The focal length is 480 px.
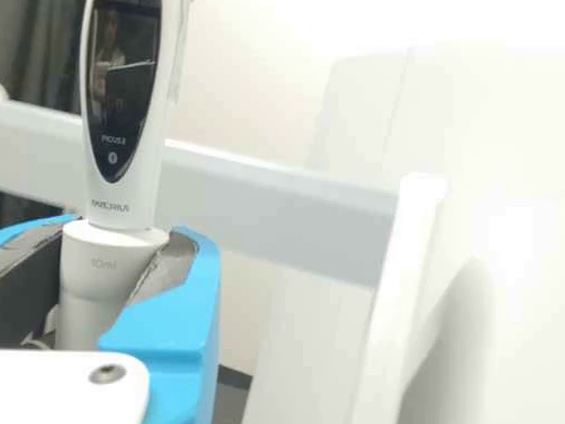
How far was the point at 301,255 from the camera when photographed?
0.248m

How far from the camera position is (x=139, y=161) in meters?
0.115

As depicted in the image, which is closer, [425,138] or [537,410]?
[537,410]

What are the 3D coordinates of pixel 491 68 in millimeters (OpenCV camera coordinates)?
(116, -80, 272)

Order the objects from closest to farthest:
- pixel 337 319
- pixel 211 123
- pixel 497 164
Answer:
pixel 497 164 → pixel 337 319 → pixel 211 123

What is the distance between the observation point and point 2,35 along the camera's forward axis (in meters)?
1.013

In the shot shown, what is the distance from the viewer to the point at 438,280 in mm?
290

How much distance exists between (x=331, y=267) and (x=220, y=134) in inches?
34.04

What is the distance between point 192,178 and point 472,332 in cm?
16.9

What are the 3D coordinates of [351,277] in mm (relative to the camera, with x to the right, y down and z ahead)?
(34, 33, 244)

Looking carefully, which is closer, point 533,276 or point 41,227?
point 41,227

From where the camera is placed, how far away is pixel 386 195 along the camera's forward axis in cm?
24.6

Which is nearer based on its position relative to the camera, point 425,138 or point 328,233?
point 328,233

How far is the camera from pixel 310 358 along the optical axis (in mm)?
421

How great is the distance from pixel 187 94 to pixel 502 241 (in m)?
0.940

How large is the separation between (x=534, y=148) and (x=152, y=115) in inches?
7.81

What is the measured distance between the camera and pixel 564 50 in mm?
230

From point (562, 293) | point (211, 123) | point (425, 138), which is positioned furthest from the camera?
point (211, 123)

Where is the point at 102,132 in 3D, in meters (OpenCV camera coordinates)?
(-0.042, -0.019, 0.112)

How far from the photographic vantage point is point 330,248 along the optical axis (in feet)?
0.807

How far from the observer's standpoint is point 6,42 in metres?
1.016

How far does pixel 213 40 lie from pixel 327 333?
0.837 m

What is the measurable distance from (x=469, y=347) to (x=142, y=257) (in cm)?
20.6
